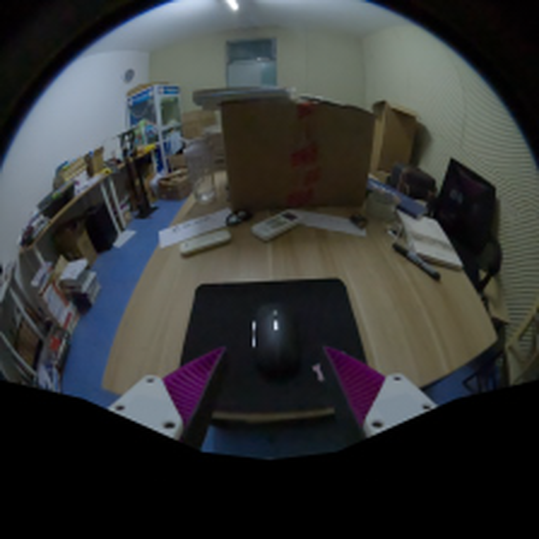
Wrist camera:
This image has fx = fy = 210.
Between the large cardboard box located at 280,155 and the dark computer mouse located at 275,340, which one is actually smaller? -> the dark computer mouse
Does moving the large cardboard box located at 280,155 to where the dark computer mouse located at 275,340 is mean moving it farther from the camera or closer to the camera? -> closer
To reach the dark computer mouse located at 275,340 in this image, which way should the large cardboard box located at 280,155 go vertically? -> down
